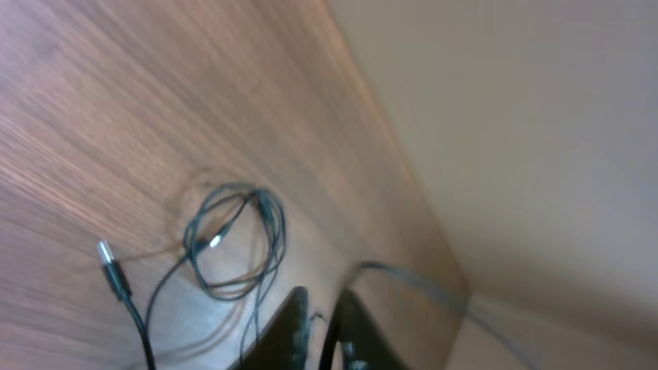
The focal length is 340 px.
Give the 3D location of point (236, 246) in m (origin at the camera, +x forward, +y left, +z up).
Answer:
(0.394, 0.109, -0.072)

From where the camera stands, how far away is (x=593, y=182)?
1.559ft

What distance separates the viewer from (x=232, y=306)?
40.1cm

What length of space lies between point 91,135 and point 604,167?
1.947ft

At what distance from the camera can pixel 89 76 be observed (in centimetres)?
27.2

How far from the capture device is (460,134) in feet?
1.73

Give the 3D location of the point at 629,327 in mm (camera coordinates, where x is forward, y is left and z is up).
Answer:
(769, -696, -329)

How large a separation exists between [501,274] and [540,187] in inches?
16.35

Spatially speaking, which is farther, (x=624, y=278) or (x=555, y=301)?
(x=555, y=301)

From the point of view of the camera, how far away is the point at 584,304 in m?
0.79

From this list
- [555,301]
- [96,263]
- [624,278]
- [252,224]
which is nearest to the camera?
[96,263]

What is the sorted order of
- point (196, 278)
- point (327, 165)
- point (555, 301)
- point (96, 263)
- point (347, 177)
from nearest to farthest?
point (96, 263) < point (196, 278) < point (327, 165) < point (347, 177) < point (555, 301)

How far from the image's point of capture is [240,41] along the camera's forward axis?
14.45 inches

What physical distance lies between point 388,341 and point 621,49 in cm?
61.0

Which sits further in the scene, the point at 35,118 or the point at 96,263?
the point at 96,263

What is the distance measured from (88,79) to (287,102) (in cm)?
21.0

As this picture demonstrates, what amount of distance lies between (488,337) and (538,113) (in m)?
0.80

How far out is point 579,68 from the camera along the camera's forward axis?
14.08 inches

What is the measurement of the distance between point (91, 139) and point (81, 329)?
16.5cm

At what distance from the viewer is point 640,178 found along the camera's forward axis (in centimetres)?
43.3

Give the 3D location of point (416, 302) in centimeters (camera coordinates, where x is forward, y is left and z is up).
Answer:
(76.6, -20.0, -26.9)

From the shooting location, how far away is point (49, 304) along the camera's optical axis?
0.27 m

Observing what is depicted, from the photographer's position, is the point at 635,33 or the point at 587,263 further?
the point at 587,263
